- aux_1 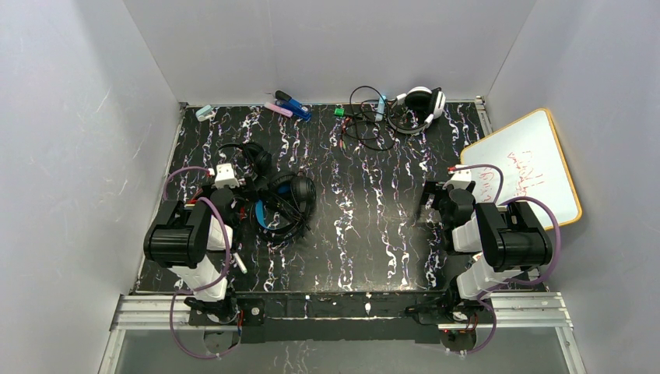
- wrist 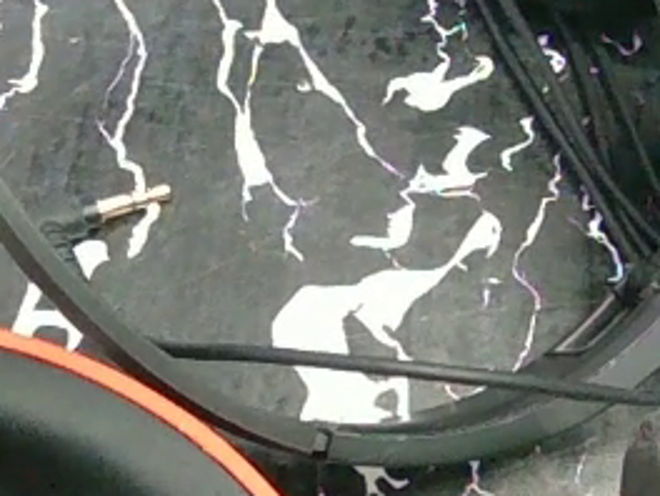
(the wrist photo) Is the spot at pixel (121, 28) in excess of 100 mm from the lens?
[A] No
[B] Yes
[B]
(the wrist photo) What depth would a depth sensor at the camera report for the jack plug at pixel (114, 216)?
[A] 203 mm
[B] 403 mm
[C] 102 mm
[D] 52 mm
[A]
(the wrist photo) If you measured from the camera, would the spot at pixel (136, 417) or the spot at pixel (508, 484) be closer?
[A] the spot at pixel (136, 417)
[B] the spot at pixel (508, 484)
[A]
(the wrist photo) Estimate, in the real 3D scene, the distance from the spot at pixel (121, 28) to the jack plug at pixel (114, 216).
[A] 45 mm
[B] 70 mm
[A]
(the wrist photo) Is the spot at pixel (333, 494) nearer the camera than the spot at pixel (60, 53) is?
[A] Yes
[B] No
[A]
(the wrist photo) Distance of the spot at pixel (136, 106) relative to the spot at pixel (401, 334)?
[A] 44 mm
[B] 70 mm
[B]
